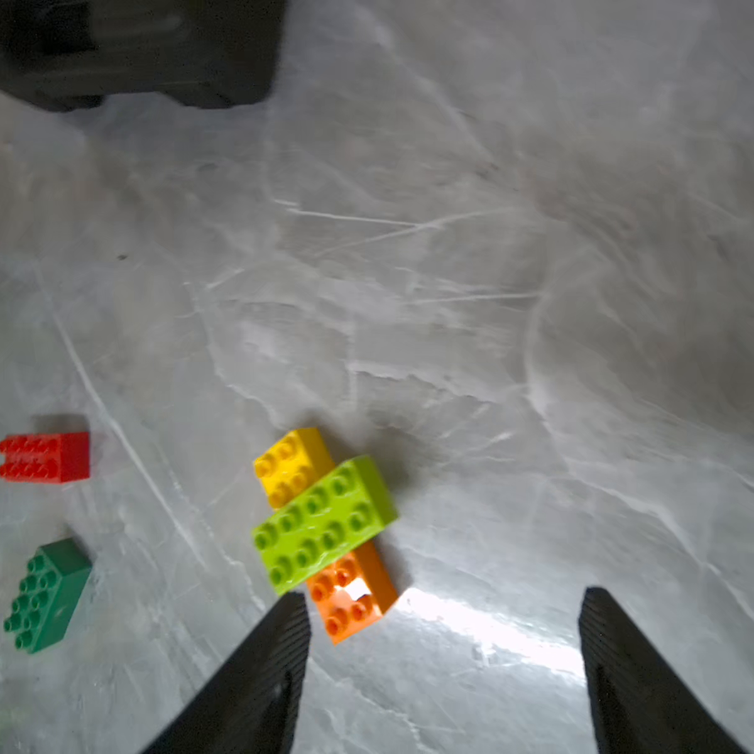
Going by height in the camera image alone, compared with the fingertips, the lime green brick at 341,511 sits higher.
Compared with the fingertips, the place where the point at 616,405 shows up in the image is higher.
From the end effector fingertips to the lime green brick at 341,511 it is 4.0 inches.
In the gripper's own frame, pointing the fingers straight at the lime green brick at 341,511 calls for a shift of 1.6 inches left and 1.8 inches down.
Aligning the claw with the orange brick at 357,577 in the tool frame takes 1.5 inches left and 3.3 inches down.
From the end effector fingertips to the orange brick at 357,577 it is 4.8 inches.
